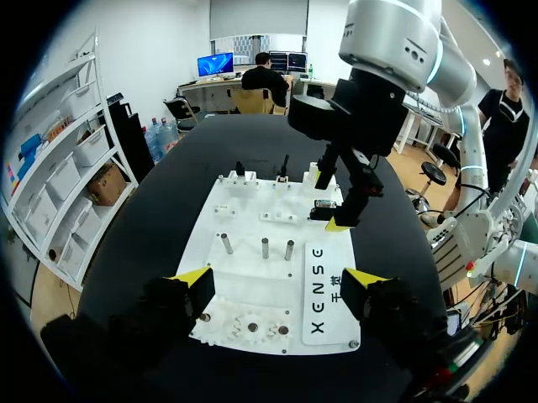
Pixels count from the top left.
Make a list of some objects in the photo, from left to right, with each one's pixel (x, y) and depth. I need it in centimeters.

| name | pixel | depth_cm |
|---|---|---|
| large water bottle | [151, 138] | 146.8 |
| large water bottle | [168, 138] | 161.5 |
| office chair | [185, 114] | 94.9 |
| computer monitor | [218, 63] | 212.0 |
| metal peg | [224, 238] | 20.9 |
| white plastic gear | [242, 332] | 16.0 |
| white assembly board | [277, 270] | 22.1 |
| metal peg | [290, 245] | 20.8 |
| computer monitor | [297, 62] | 222.8 |

